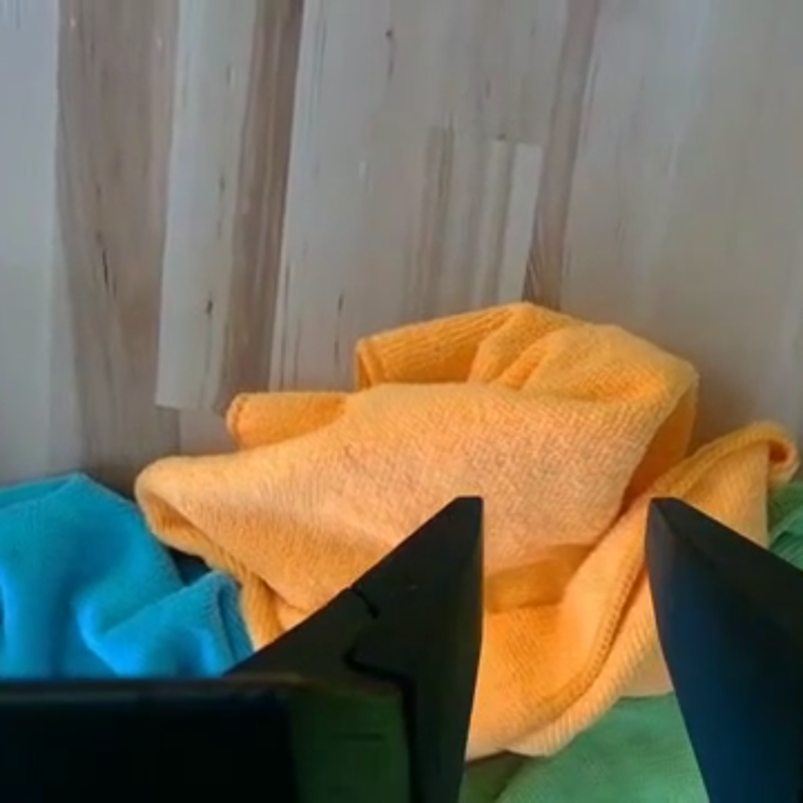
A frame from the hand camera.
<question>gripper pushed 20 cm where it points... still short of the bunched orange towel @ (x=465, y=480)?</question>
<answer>no</answer>
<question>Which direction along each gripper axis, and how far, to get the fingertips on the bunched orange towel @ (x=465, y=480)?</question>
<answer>Using the gripper's own axes, the move from the fingertips to the bunched orange towel @ (x=465, y=480) is 2.4 cm left, 3.4 cm down and 8.9 cm forward.</answer>
